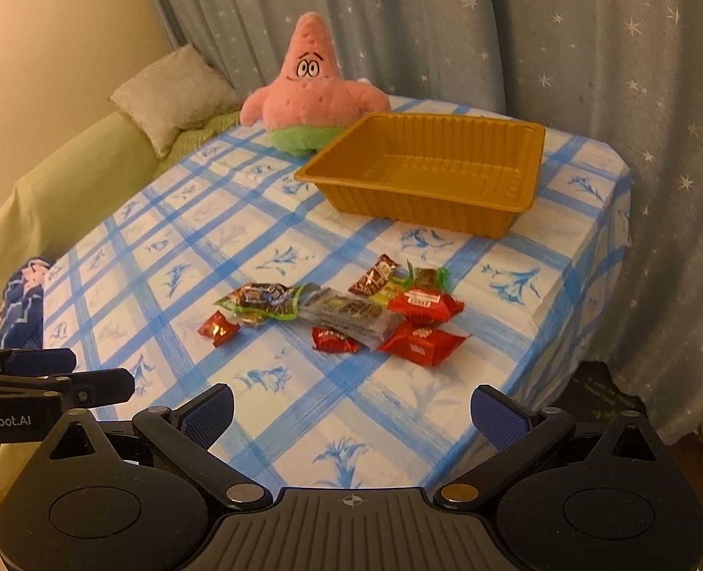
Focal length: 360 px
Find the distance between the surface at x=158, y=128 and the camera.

About 119.2 cm.

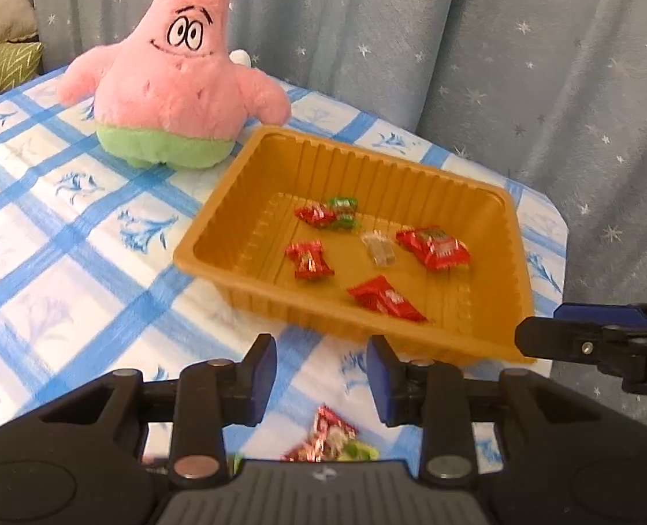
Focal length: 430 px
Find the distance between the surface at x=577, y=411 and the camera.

About 7.3 cm.

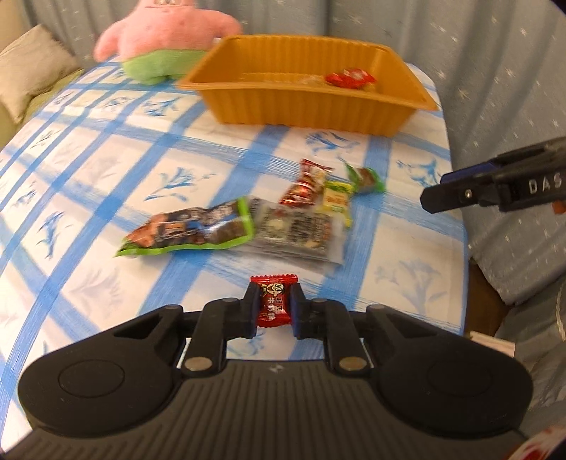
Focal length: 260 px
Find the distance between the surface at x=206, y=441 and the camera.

About 3.6 cm.

